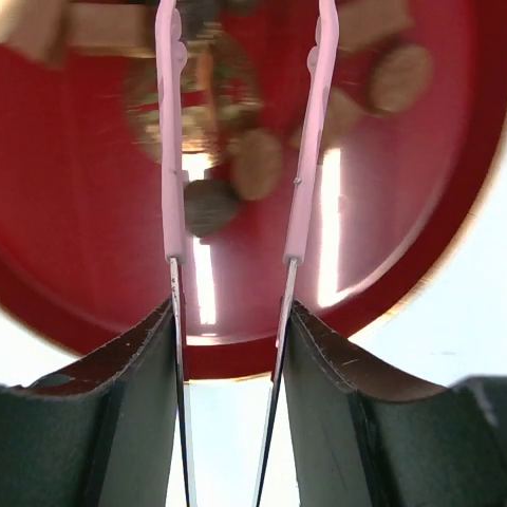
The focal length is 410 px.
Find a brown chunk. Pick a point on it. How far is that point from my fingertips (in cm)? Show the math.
Where the fingertips would meet: at (231, 302), depth ≈ 14.9 cm
Brown chunk: at (257, 164), depth ≈ 20.1 cm
Ahead = object depth − fingertip depth = 20.1 − 14.9 = 5.2 cm
Right of the fingertips ≈ 1.2 cm
Down from the fingertips ≈ -6.1 cm
Total distance = √(ahead² + right² + down²) = √(5.2² + 1.2² + (-6.1)²) = 8.1 cm
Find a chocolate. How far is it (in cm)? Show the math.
Location: (210, 200)
Opposite edges: (212, 180), (212, 233)
Span in the image = 233 − 180 = 53 px
Real span ≈ 2.8 cm
Distance from the camera = focal length × real span / span in the image = 410 × 2.8 / 53 = 21.7 cm
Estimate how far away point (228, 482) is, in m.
0.282
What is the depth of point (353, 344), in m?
0.097
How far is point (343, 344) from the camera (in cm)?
9.7
